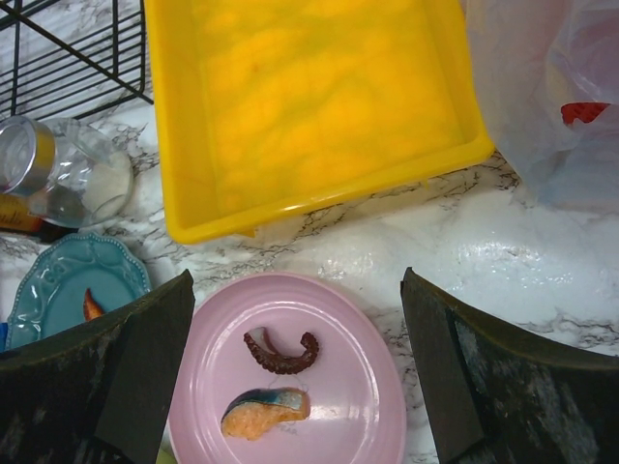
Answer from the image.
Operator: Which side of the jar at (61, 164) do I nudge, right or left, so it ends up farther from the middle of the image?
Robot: right
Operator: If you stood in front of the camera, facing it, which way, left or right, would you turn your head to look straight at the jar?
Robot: right
